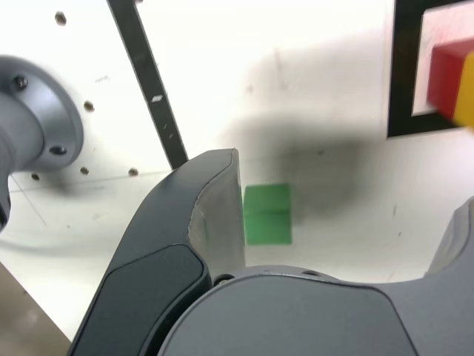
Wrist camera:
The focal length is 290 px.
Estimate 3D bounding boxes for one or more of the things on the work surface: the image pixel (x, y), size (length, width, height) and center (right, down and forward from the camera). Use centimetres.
green block: [266, 208], [3.9, 3.7, 4.0], [2.7, 3.0, 26.1] cm

